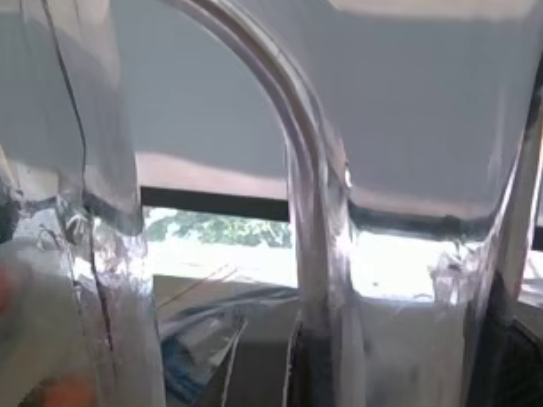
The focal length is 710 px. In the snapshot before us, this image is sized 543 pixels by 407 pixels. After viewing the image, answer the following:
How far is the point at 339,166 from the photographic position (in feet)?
0.24

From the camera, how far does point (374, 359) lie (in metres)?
0.07

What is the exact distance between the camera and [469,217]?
0.238 feet

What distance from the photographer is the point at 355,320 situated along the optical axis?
2.85 inches

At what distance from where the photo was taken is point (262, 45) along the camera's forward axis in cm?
7.0

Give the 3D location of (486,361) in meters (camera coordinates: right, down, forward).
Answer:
(0.025, 0.018, 0.078)

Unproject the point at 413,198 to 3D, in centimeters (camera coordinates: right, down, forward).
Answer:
(1.5, -0.1, 7.1)

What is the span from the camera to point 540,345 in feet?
0.24

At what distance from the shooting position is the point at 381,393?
0.08 meters

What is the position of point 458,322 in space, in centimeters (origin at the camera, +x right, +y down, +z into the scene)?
(1.9, 1.2, 7.1)

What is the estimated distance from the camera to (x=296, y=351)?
0.07 metres

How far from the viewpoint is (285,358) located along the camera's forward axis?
0.07 m
